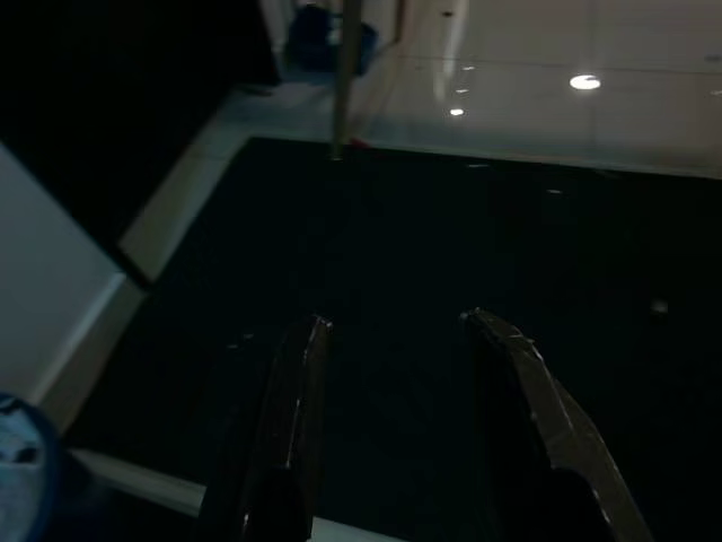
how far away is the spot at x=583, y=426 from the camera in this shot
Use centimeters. About 7.2 cm from the camera.
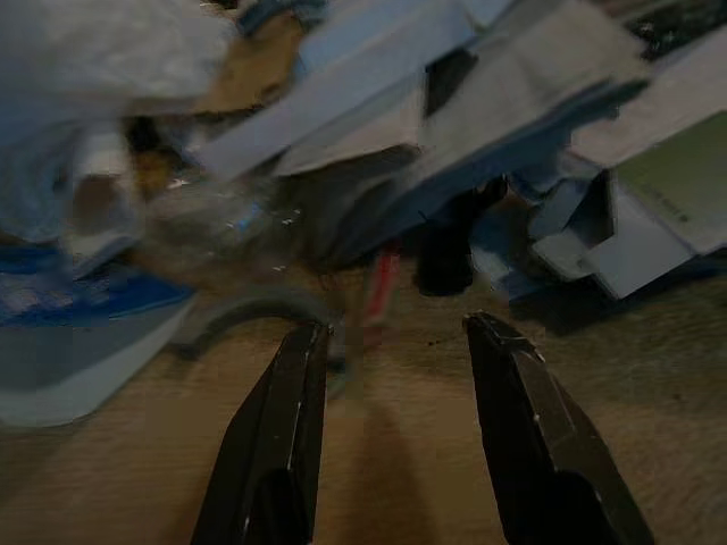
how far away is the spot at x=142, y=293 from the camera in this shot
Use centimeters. About 20.1 cm from the camera.
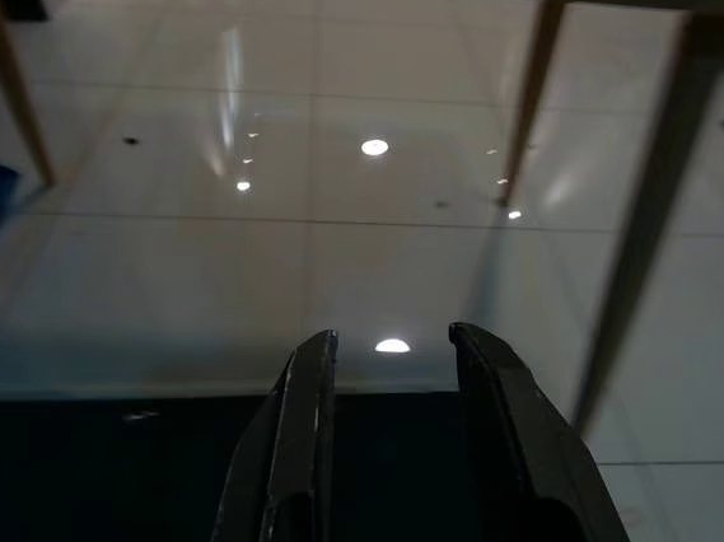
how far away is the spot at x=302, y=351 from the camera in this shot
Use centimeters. About 9.7 cm from the camera.
